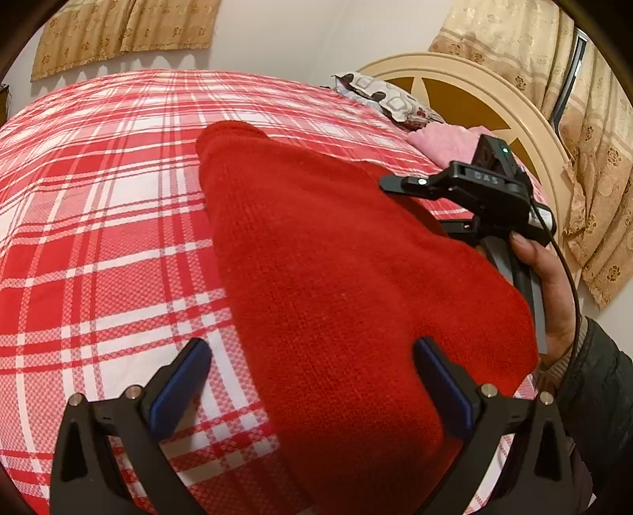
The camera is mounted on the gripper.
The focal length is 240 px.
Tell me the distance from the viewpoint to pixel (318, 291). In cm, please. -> Approximately 10.7 cm.
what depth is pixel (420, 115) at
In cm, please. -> Maybe 79.5 cm.
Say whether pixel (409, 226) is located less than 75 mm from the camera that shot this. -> no
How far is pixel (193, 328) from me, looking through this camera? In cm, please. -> Looks like 11.1 cm.
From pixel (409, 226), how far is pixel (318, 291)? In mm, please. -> About 116 mm apart.
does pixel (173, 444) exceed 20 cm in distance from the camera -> no
